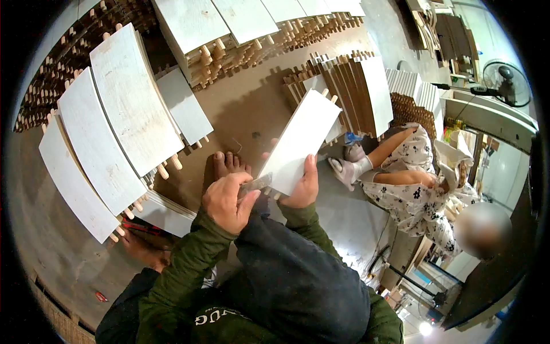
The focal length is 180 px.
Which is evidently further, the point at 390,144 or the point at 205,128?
the point at 390,144

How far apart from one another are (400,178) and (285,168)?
1.957ft

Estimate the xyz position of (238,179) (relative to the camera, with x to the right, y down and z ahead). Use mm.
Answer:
(-54, 5, 248)

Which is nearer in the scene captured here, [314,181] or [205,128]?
[314,181]

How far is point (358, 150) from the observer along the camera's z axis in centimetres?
77.1

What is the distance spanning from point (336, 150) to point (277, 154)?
21.67 inches

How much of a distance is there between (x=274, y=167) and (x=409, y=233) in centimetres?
90.5

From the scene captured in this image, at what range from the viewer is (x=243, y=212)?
0.263 m

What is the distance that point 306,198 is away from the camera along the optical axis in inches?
10.84

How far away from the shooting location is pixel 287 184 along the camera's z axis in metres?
0.291

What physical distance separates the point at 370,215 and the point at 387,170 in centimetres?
61.6

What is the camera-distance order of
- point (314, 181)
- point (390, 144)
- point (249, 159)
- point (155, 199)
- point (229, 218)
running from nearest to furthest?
point (229, 218)
point (314, 181)
point (155, 199)
point (249, 159)
point (390, 144)

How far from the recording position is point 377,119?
0.347 meters

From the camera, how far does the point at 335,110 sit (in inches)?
10.72

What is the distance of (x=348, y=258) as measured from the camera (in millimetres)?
1240

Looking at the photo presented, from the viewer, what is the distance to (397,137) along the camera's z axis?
61.8 centimetres

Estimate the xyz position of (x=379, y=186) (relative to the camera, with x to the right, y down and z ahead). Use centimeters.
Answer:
(44.6, 4.9, 66.1)

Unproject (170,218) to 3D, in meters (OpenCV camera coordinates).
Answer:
(-0.260, 0.106, 0.368)

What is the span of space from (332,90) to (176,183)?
0.466 meters

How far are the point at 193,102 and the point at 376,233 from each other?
5.414ft

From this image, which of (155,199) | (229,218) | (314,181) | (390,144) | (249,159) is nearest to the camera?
(229,218)

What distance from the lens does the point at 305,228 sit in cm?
28.8
